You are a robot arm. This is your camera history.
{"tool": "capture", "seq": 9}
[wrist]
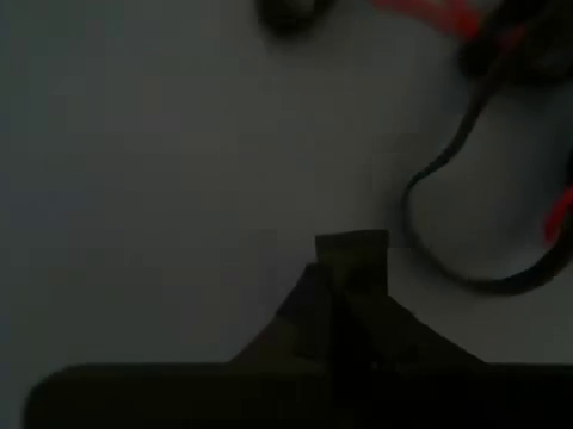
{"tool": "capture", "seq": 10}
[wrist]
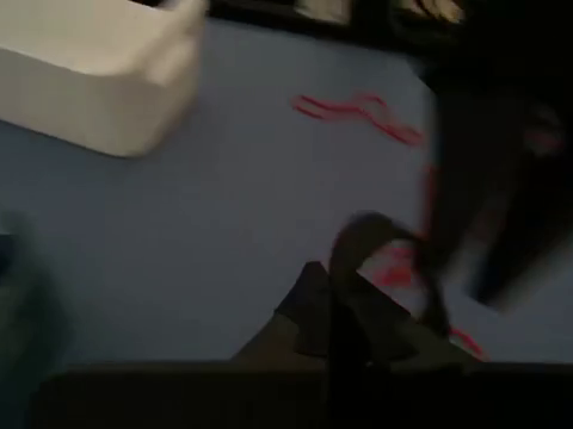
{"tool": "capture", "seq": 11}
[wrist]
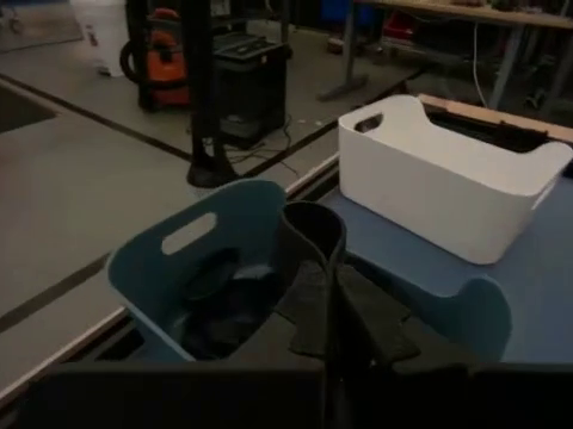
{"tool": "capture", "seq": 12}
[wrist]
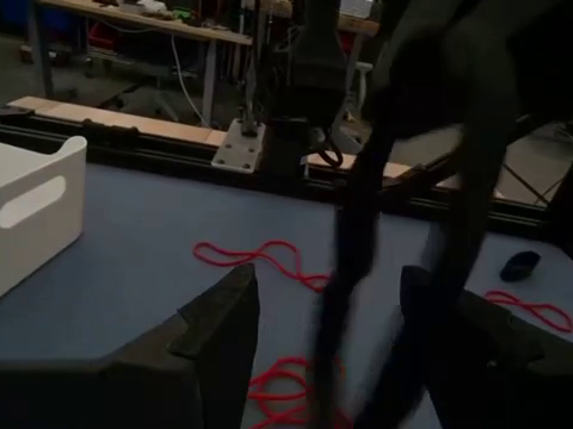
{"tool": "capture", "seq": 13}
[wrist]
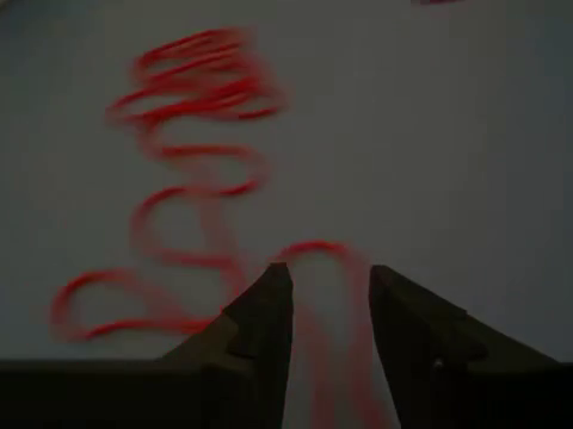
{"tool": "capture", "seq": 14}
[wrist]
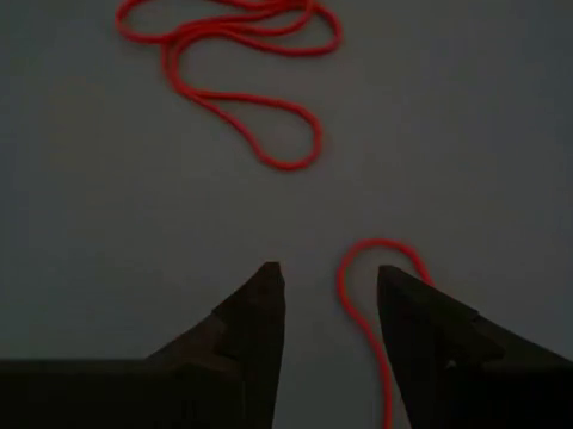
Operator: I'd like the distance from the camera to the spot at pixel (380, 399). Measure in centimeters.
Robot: 14.1cm
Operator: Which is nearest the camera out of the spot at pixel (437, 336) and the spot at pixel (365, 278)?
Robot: The spot at pixel (437, 336)
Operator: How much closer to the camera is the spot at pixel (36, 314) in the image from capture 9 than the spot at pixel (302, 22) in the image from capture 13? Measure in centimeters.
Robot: 14.4cm
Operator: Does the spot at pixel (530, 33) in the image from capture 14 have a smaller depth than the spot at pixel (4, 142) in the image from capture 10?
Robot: Yes
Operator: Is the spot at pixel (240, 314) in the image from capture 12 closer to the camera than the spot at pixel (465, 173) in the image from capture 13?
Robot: Yes
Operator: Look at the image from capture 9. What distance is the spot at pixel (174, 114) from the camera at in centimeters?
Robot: 13.1cm
